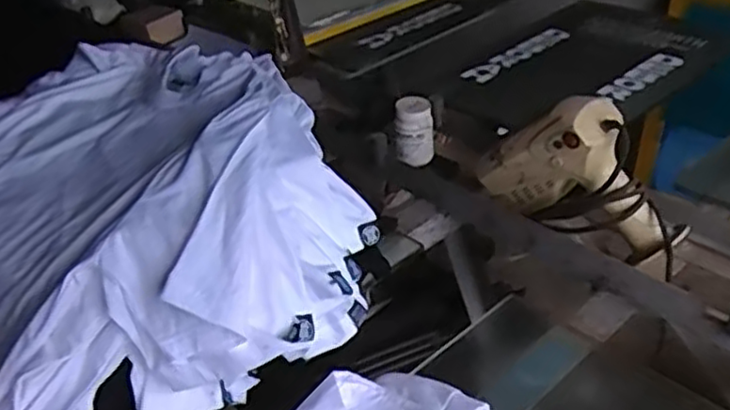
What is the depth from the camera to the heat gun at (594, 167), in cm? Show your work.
Edges: (541, 117), (638, 265)
Actual span parallel to the image plane ≈ 23.2 cm
Span in pixels = √((638 − 541)² + (265 − 117)²) = 177 px
Focal length ≈ 700 px
Distance = focal length × actual span ÷ span in pixels = 700 × 23.2 ÷ 177 = 91.8 cm
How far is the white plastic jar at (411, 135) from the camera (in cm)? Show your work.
Edges: (412, 95), (415, 167)
Actual span parallel to the image plane ≈ 12.0 cm
Span in pixels = √((415 − 412)² + (167 − 95)²) = 72 px
Distance = focal length × actual span ÷ span in pixels = 700 × 12.0 ÷ 72 = 116.7 cm
